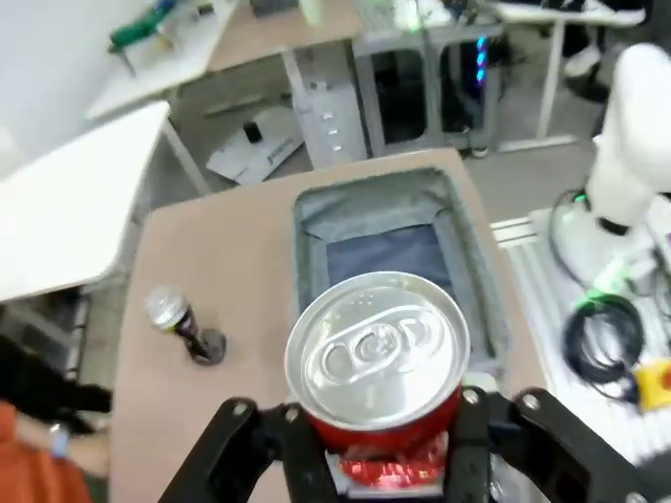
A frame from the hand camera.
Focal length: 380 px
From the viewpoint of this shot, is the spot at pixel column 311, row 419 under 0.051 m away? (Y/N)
N.
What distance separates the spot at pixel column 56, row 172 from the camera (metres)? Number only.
0.93
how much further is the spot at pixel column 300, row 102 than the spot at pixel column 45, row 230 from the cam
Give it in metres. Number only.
0.79
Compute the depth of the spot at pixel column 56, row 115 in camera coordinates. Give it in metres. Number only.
1.39
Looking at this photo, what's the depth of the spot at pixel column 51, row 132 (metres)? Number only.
1.37
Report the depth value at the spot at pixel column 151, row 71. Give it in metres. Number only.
1.40
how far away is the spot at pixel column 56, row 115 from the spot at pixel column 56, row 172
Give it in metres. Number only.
0.80
